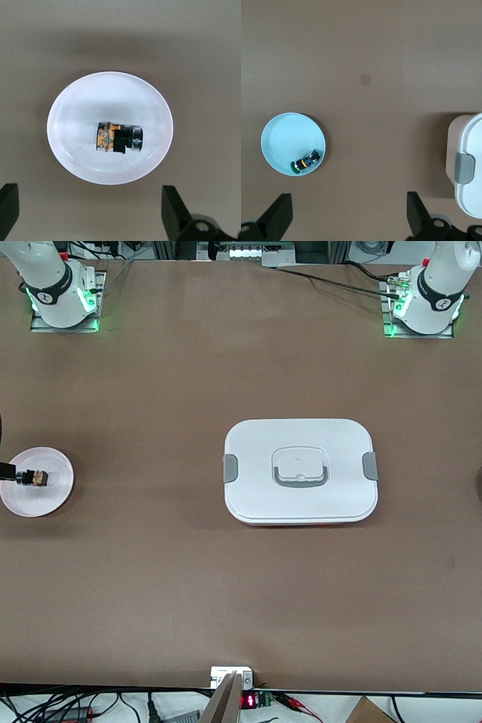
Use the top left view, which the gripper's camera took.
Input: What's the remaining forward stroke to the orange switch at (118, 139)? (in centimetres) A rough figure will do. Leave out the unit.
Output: 19
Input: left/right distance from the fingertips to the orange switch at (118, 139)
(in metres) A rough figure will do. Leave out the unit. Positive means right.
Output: +0.03
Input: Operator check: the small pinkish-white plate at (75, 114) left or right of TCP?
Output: left
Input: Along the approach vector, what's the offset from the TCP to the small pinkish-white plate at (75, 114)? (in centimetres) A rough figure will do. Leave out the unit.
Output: 21
